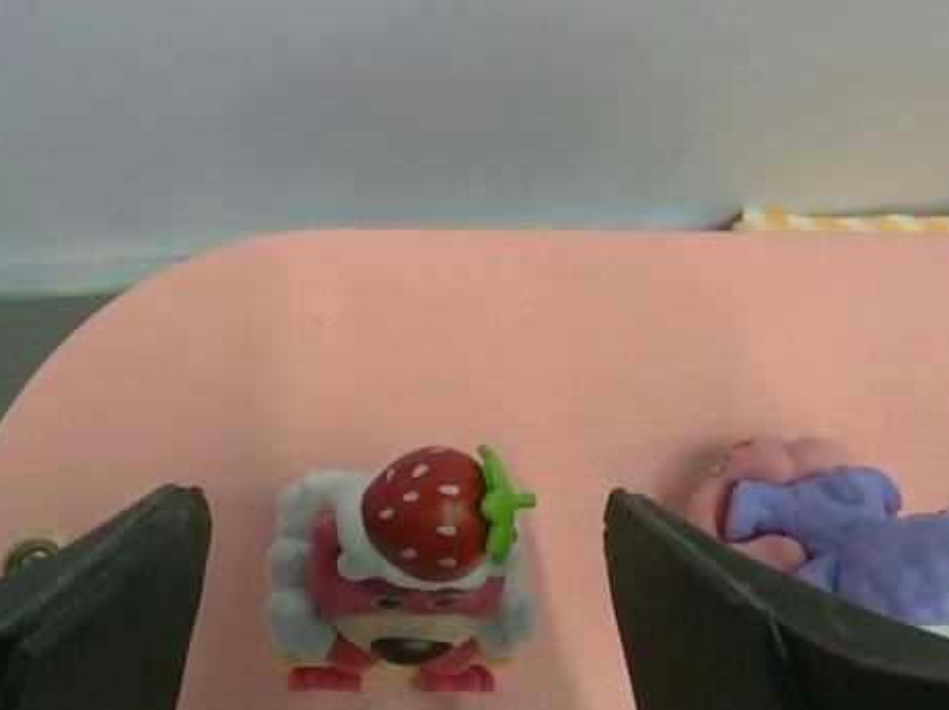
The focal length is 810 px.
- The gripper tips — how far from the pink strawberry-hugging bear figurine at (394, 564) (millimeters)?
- Approx. 22 millimeters.
